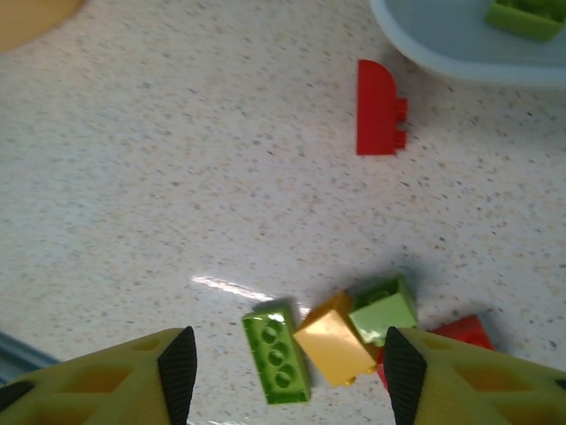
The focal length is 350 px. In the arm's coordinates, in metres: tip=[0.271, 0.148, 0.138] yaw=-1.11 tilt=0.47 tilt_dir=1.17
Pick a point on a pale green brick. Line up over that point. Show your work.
Pale green brick: pixel (383, 310)
Spot straight below the gripper: (354, 249)
Offset right in the picture ≈ 0.020 m
Offset up in the picture ≈ -0.025 m
Picture right, in the arm's axes = (cos(yaw), sin(yaw)) = (cos(-1.11), sin(-1.11)) = (0.445, -0.896)
Picture up, in the arm's axes = (-sin(yaw), cos(yaw)) = (0.896, 0.445)
Move = offset right · picture right + offset up · picture up = 0.020 · (0.445, -0.896) + (-0.025) · (0.896, 0.445) = (-0.014, -0.029) m
Target = tip + move = (0.271, 0.148) + (-0.014, -0.029) = (0.257, 0.119) m
Length of the move = √((-0.014)² + (-0.029)²) = 0.032 m
Lined up before moving (within 0.02 m)? 0.032 ≥ 0.02, so no
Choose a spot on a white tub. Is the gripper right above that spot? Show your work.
White tub: pixel (442, 66)
Spot straight below the gripper: (354, 249)
Offset right in the picture ≈ 0.041 m
Offset up in the picture ≈ 0.086 m
Picture right, in the arm's axes = (cos(yaw), sin(yaw)) = (cos(-1.11), sin(-1.11)) = (0.445, -0.896)
Picture up, in the arm's axes = (-sin(yaw), cos(yaw)) = (0.896, 0.445)
Move = offset right · picture right + offset up · picture up = 0.041 · (0.445, -0.896) + 0.086 · (0.896, 0.445) = (0.095, 0.002) m
Target = tip + move = (0.271, 0.148) + (0.095, 0.002) = (0.366, 0.150) m
Length of the move = √(0.095² + 0.002²) = 0.095 m
Lined up (within 0.02 m)? 0.095 ≥ 0.02, so no
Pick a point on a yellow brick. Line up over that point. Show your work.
Yellow brick: pixel (334, 345)
Spot straight below the gripper: (354, 249)
Offset right in the picture ≈ -0.007 m
Offset up in the picture ≈ -0.049 m
Picture right, in the arm's axes = (cos(yaw), sin(yaw)) = (cos(-1.11), sin(-1.11)) = (0.445, -0.896)
Picture up, in the arm's axes = (-sin(yaw), cos(yaw)) = (0.896, 0.445)
Move = offset right · picture right + offset up · picture up = -0.007 · (0.445, -0.896) + (-0.049) · (0.896, 0.445) = (-0.047, -0.016) m
Target = tip + move = (0.271, 0.148) + (-0.047, -0.016) = (0.224, 0.132) m
Length of the move = √((-0.047)² + (-0.016)²) = 0.050 m
Lined up before moving (within 0.02 m)? 0.050 ≥ 0.02, so no
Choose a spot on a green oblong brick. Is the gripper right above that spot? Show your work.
Green oblong brick: pixel (277, 357)
Spot straight below the gripper: (354, 249)
Offset right in the picture ≈ -0.051 m
Offset up in the picture ≈ -0.075 m
Picture right, in the arm's axes = (cos(yaw), sin(yaw)) = (cos(-1.11), sin(-1.11)) = (0.445, -0.896)
Picture up, in the arm's axes = (-sin(yaw), cos(yaw)) = (0.896, 0.445)
Move = offset right · picture right + offset up · picture up = -0.051 · (0.445, -0.896) + (-0.075) · (0.896, 0.445) = (-0.090, 0.012) m
Target = tip + move = (0.271, 0.148) + (-0.090, 0.012) = (0.181, 0.160) m
Length of the move = √((-0.090)² + 0.012²) = 0.091 m
Lined up (within 0.02 m)? 0.091 ≥ 0.02, so no
